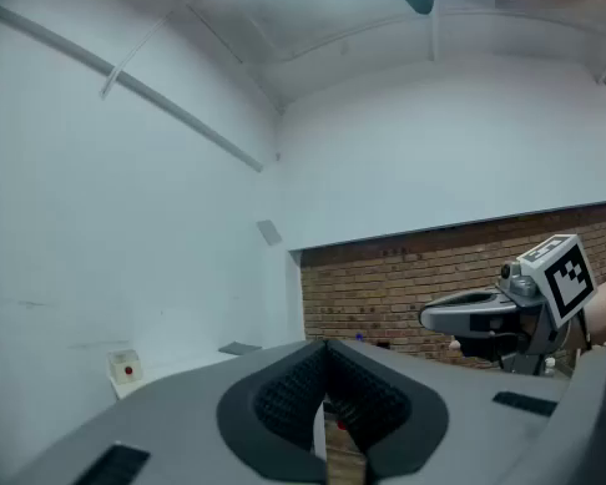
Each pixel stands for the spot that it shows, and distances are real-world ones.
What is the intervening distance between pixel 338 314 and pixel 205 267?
105.4 cm

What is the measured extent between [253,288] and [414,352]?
1.32 meters

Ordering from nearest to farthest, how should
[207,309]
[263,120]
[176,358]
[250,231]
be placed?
[176,358] → [207,309] → [250,231] → [263,120]

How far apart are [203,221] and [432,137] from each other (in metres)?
1.77

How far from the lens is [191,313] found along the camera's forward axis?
96.7 centimetres

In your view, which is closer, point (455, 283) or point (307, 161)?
point (455, 283)

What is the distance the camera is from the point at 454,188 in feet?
3.48

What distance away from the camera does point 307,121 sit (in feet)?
5.77

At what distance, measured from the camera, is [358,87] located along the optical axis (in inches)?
61.70

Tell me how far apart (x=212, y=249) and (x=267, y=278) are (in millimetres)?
566

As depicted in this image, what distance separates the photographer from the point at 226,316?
45.87 inches

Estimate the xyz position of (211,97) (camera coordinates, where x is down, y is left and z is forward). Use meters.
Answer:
(-1.070, 0.706, 1.161)

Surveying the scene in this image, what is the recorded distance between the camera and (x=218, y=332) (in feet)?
3.57

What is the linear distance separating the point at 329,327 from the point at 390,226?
954mm

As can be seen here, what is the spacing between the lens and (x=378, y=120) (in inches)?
55.44

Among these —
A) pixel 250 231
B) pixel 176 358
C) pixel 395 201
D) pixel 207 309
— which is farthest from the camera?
pixel 250 231

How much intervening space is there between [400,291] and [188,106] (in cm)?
195.2

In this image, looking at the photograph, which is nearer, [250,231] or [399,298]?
[399,298]

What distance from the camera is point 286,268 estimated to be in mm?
1560

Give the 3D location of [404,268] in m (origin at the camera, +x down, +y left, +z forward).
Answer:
(0.195, -0.755, 1.271)

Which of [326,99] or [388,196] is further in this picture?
[326,99]

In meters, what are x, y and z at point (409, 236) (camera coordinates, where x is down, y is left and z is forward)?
(-0.051, -0.804, 1.288)

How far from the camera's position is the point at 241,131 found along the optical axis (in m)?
1.43
